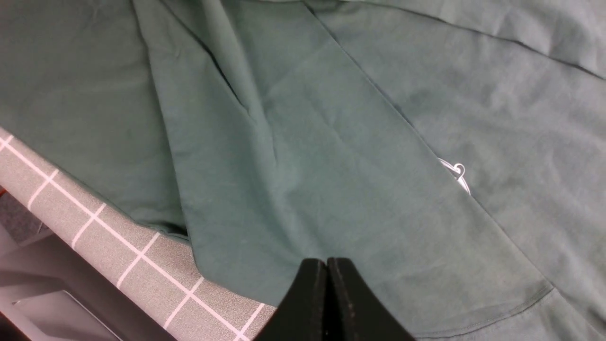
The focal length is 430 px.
Operator: Compute the depth of the point at x=235, y=103 in camera coordinates. (in mm) Digits only.
Robot: 334
Operator: Work out how far the point at x=514, y=90 is from the camera's viewpoint. (in mm) Digits only.
Robot: 329
Operator: From the camera, how far is the point at x=309, y=200? (in mm) Digits only.
Robot: 324
Operator: Checking: how far is the point at x=183, y=262 from my camera right now? (in mm) Digits only.
Robot: 342
Operator: Depth of the point at x=442, y=299 from the viewer? (in mm) Digits only.
Robot: 310
Operator: How far back from the lens is the point at x=481, y=159? (in mm) Digits only.
Robot: 326
